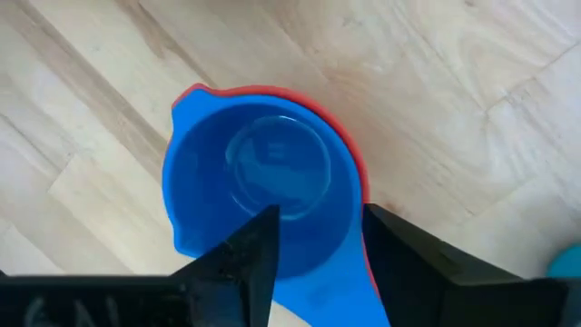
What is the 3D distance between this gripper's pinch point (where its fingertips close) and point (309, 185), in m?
0.05

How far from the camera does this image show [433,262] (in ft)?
0.21

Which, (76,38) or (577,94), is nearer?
(577,94)

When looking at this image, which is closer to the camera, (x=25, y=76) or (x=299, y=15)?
(x=299, y=15)

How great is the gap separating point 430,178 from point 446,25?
7.6cm

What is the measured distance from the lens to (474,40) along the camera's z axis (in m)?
0.14

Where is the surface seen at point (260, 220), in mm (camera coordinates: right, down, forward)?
(-9, 17, 88)

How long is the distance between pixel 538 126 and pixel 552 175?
2.7cm

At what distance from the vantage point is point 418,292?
0.07 metres

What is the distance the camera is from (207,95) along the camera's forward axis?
0.369 ft

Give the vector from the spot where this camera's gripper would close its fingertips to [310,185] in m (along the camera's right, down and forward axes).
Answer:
(0.000, -0.007, 0.051)

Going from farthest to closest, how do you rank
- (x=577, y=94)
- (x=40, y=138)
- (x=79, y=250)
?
(x=79, y=250), (x=40, y=138), (x=577, y=94)

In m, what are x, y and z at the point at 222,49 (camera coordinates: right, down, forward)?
(-0.036, -0.062, 0.157)

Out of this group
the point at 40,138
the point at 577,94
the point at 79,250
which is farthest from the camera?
the point at 79,250

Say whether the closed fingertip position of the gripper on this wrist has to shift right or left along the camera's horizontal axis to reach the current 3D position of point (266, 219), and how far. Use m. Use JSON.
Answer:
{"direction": "left", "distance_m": 0.018}

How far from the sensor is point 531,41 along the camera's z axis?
0.438 ft

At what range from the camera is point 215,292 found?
43 mm

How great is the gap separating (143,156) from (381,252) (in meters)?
0.16

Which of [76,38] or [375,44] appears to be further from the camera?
[76,38]

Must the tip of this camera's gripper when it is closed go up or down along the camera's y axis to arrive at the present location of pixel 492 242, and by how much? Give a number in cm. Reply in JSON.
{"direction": "down", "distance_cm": 2.5}

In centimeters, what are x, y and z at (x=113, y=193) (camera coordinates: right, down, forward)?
(-11.9, 1.9, 19.5)

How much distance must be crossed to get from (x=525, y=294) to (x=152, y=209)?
0.646 ft

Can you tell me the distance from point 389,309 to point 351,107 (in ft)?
0.33

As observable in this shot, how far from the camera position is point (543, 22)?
0.13 metres

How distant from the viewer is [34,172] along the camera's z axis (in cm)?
20.0

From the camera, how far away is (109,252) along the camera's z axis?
20.9 cm

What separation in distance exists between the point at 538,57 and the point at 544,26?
0.01m
